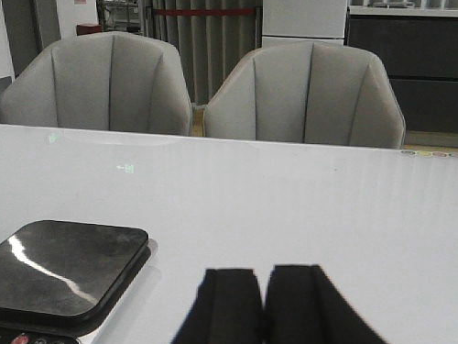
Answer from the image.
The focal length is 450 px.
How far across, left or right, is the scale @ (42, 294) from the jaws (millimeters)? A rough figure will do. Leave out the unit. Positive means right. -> -177
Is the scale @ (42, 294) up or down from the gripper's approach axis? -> down
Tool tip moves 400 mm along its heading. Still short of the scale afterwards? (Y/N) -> N.
